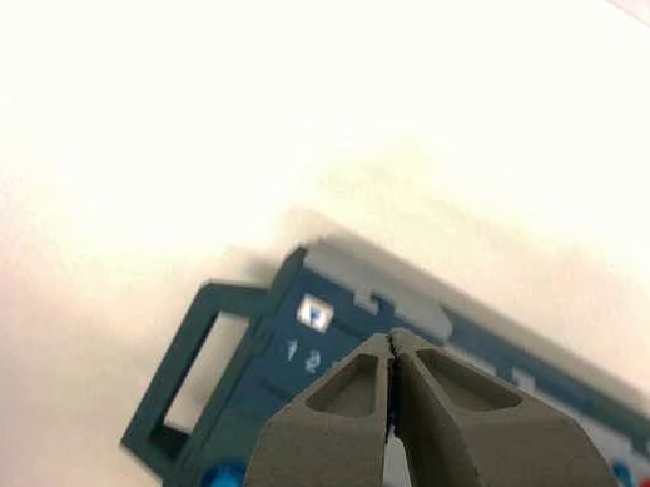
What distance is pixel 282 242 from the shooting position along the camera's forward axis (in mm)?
410

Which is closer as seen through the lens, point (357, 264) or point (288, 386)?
point (288, 386)

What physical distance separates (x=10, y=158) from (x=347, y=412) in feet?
1.387

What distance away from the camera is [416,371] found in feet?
0.355

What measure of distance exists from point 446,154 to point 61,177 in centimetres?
29.2

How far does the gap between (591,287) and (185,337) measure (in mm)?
298

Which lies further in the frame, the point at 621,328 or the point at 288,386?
the point at 621,328

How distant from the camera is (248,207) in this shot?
41.0 centimetres

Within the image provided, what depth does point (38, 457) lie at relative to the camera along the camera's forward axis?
444 millimetres

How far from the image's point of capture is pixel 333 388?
9.7 cm

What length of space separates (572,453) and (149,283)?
0.390 metres

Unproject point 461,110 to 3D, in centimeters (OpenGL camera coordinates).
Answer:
(10.2, 9.9, -39.1)

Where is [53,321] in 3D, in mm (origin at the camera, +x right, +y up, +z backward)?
(-213, -61, -432)

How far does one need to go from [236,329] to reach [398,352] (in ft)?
1.033

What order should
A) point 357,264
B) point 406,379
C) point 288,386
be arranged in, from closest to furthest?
point 406,379 → point 288,386 → point 357,264

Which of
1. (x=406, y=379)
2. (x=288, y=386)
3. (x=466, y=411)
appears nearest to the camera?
(x=466, y=411)

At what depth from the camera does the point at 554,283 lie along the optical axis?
396mm

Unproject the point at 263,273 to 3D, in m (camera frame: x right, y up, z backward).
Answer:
(-0.046, -0.023, -0.414)

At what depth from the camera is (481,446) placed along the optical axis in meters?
0.075

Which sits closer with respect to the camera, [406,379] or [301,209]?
[406,379]

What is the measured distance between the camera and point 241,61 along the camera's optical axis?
0.401 metres

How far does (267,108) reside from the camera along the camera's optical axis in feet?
1.319

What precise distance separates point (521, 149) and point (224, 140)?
8.76 inches
